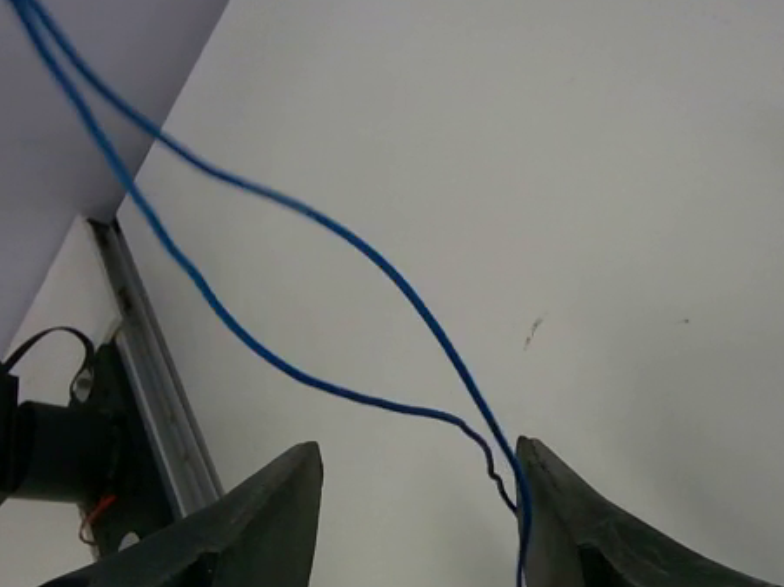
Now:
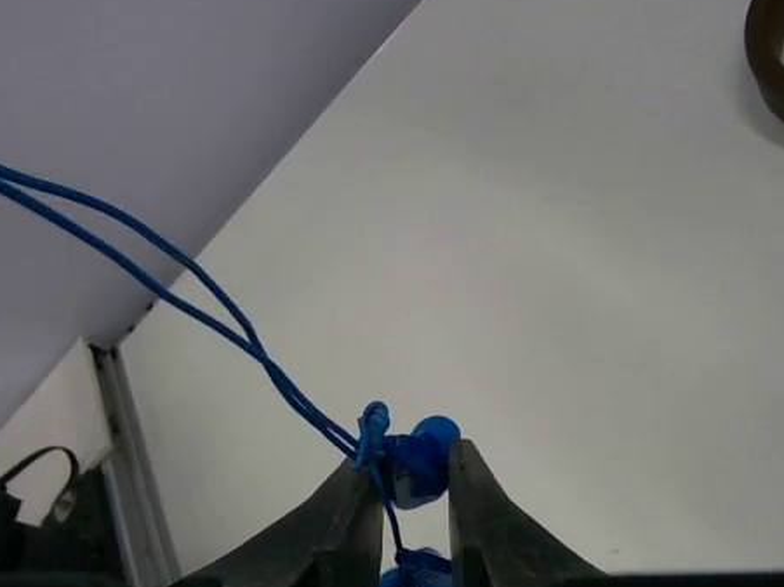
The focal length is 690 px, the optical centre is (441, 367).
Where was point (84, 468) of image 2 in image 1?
[97, 344]
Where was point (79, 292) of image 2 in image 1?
[65, 164]
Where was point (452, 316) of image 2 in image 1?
[463, 88]
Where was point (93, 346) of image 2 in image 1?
[92, 221]
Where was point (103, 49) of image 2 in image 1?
out of view
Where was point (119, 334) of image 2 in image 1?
[114, 203]
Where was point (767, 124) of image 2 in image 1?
out of view
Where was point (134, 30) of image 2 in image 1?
out of view
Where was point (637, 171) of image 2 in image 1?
out of view
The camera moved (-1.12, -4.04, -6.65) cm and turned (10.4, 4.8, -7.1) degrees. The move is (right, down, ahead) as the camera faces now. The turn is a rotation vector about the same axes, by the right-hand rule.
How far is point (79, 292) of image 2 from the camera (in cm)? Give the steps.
Same point in image 1: (65, 164)
Lens distortion: small
With the camera's turn undone = (65, 164) rotated by (-10.4, -4.8, 7.1) degrees = (26, 240)
Parallax in x = 26 − 79 = -53 px
Pixels from centre = 26 − 441 = -415 px
Depth = (focal length × move right − pixels from centre × move ahead) / parallax = (690 × (-1.12) − (-415) × (-6.65)) / (-53) = (-772.8 − 2759.75) / (-53) = -3532.55 / (-53) = 66.7 cm
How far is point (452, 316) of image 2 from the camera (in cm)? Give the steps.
Same point in image 1: (463, 88)
Lens distortion: small
With the camera's turn undone = (463, 88) rotated by (-10.4, -4.8, 7.1) degrees = (431, 226)
Parallax in y = 226 − 316 = -90 px
Pixels from centre = 226 − 367 = -141 px
Depth = (focal length × move down − pixels from centre × move ahead) / parallax = (690 × (-4.04) − (-141) × (-6.65)) / (-90) = (-2787.6 − 937.65) / (-90) = -3725.25 / (-90) = 41.4 cm
